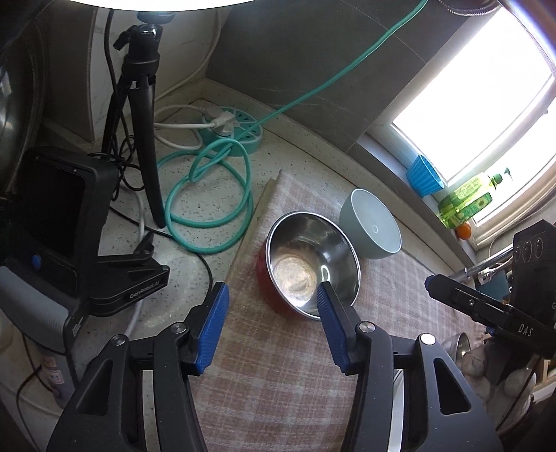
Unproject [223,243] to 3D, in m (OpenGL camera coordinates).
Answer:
(-0.063, -0.015, -0.259)

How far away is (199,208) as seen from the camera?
268 mm

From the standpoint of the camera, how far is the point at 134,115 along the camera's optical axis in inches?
5.10

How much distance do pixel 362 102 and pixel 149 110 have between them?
14.50 inches

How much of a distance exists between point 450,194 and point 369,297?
49.1cm

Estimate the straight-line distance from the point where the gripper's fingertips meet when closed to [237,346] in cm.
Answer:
9.7

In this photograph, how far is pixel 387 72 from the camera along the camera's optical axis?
0.876 ft

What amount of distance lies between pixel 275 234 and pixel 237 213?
9.9 centimetres

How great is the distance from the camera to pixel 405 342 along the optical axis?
6.7 cm

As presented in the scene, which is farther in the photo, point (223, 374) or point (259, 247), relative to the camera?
point (259, 247)

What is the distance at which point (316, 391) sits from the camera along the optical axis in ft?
0.611

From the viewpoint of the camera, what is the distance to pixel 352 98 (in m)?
0.335

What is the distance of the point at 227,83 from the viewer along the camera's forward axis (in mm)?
368

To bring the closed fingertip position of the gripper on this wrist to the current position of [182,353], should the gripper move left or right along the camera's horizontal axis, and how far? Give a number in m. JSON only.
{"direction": "left", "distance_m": 0.034}

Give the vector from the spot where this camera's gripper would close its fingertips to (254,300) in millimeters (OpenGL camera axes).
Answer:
(-19, -36, -79)

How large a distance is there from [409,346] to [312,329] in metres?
0.171

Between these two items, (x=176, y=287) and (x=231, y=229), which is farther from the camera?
(x=231, y=229)

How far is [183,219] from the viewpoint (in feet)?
0.799

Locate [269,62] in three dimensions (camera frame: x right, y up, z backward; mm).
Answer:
(-8, 324, -316)

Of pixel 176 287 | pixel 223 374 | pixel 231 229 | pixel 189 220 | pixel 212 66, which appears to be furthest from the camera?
pixel 212 66

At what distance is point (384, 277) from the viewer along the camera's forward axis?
0.320 metres

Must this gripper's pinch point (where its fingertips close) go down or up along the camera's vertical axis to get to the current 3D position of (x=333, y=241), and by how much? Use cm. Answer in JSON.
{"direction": "up", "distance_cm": 2.3}

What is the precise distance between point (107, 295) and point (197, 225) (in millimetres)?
153

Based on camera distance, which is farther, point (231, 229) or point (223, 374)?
point (231, 229)

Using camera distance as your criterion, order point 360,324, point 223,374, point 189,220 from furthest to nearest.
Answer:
1. point 189,220
2. point 223,374
3. point 360,324

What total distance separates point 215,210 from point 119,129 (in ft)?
0.566

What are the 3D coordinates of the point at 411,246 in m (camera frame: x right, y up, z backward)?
(0.368, -0.041, -0.484)
